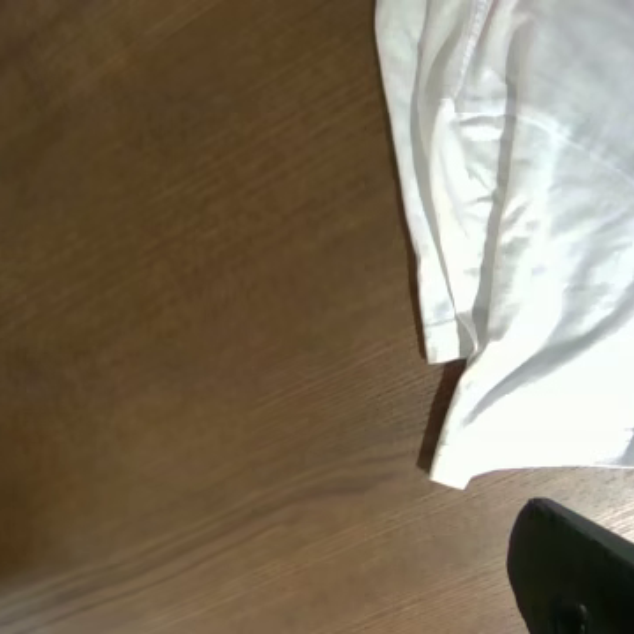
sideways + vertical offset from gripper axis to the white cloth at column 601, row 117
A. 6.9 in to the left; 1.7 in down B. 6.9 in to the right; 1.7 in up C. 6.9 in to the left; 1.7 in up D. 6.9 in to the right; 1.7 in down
B
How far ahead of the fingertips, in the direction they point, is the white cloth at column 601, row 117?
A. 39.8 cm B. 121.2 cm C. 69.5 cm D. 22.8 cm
D
